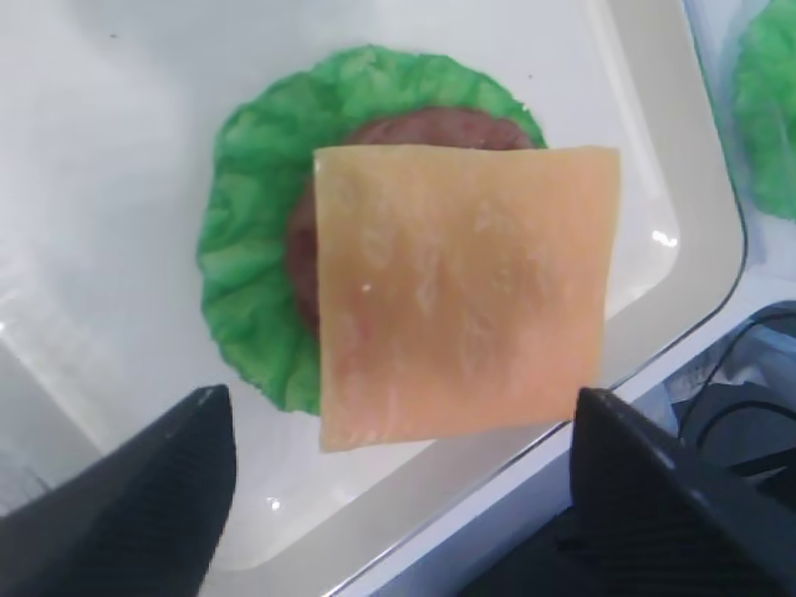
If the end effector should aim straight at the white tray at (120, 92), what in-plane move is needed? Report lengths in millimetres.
Left by 78 mm, up by 54 mm
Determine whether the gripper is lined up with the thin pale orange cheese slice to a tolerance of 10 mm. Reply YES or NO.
NO
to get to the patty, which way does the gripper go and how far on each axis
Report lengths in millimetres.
Right by 11 mm, up by 47 mm, forward by 62 mm
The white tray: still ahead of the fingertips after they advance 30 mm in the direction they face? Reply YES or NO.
YES
